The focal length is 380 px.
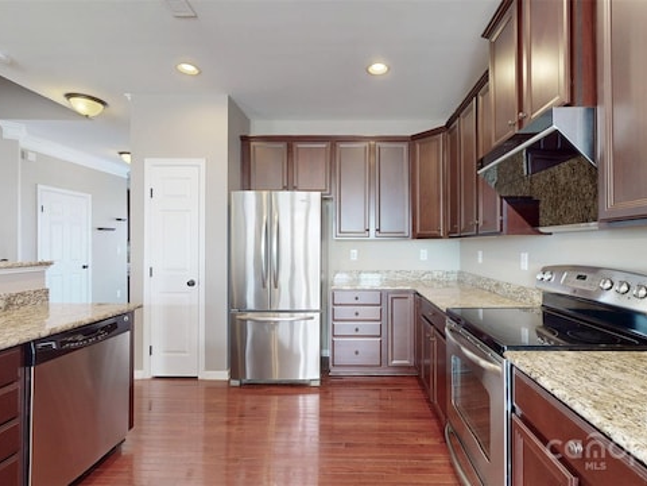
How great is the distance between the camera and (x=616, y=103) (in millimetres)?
1129

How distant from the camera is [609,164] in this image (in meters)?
1.16

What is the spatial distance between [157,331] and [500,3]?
12.0 ft

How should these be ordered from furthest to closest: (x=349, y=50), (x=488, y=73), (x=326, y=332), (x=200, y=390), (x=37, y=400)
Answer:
(x=326, y=332)
(x=200, y=390)
(x=349, y=50)
(x=488, y=73)
(x=37, y=400)

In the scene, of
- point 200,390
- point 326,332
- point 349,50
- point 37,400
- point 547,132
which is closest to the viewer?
point 547,132

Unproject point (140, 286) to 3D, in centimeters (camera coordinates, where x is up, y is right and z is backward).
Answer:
(-40, -165, -361)

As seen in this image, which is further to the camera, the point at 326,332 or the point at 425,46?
the point at 326,332

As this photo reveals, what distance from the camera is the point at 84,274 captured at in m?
6.27

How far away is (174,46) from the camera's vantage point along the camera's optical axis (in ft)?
8.82

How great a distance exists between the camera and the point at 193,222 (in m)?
3.62

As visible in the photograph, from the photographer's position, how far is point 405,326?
138 inches

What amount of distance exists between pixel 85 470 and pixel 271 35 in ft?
8.82

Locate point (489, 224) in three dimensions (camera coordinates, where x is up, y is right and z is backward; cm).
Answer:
(12, 107, -235)

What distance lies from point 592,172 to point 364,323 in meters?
2.42

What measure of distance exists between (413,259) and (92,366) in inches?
119

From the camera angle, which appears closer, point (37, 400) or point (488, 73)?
point (37, 400)

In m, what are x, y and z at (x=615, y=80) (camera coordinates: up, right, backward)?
(0.52, 0.93, -1.13)

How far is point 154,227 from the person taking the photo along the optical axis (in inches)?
143

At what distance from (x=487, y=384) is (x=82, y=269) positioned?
648 cm

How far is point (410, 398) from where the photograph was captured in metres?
3.05

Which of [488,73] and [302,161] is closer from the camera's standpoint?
[488,73]

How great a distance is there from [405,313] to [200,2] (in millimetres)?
2807

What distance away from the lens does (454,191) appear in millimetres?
3198
